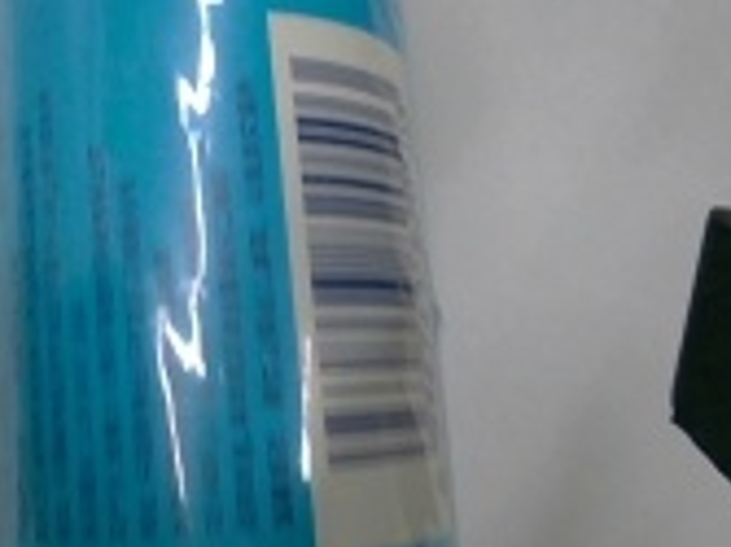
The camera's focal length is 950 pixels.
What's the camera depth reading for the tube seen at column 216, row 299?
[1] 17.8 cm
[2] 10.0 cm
2
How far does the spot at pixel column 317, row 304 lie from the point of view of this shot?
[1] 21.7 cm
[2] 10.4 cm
2
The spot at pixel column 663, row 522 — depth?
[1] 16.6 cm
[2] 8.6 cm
1
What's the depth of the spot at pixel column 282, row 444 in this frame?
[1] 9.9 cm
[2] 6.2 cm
1
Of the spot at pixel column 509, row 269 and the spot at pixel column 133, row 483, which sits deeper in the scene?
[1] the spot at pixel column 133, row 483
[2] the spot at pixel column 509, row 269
2
